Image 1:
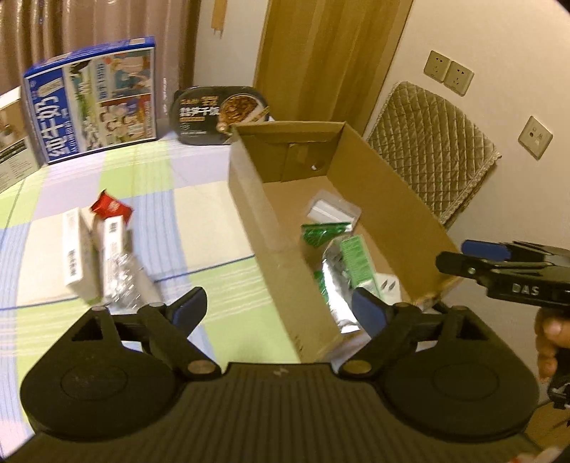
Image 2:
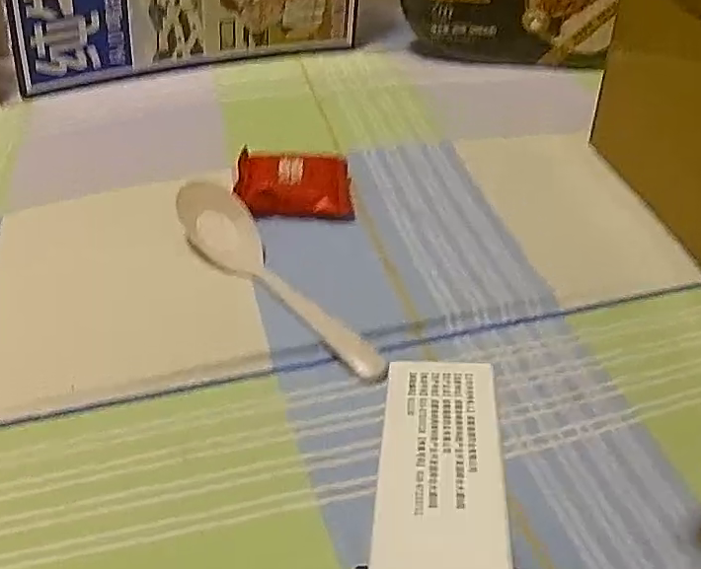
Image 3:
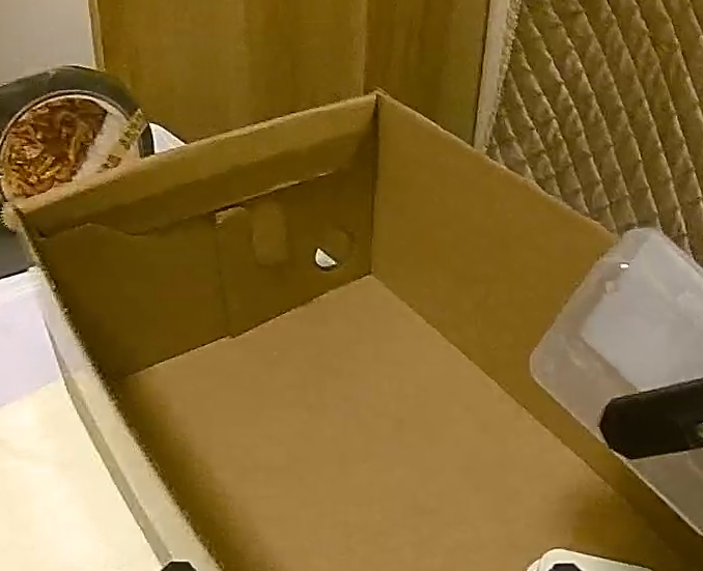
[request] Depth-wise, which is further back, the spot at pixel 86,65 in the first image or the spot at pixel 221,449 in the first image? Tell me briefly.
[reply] The farther one is the spot at pixel 86,65 in the first image.
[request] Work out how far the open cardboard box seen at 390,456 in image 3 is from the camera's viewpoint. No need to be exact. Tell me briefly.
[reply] That's 37 centimeters.
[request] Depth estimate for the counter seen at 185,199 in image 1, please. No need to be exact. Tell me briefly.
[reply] I'd say 43 centimeters.
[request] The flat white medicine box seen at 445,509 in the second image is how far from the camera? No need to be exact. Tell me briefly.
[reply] Somewhere near 12 centimeters.
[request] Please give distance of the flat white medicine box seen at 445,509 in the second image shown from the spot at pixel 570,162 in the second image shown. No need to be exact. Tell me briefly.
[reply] Estimated: 39 centimeters.
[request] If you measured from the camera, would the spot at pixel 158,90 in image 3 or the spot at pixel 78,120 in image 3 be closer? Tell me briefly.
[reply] The nearer one is the spot at pixel 78,120 in image 3.
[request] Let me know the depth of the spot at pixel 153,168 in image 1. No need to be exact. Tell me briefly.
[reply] Maybe 46 centimeters.
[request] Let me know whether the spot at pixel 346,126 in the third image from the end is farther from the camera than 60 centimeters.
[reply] no
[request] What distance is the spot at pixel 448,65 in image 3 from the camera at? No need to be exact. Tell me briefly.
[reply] Roughly 85 centimeters from the viewpoint.
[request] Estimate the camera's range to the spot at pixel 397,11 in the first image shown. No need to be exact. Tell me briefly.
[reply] Close to 61 centimeters.
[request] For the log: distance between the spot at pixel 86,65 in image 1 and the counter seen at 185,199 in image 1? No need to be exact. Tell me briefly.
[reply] Somewhere around 33 centimeters.
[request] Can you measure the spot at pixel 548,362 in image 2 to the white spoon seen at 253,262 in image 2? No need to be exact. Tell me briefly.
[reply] approx 15 centimeters
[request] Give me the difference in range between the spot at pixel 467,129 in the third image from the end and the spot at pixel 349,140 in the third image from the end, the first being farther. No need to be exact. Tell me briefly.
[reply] Approximately 11 centimeters.
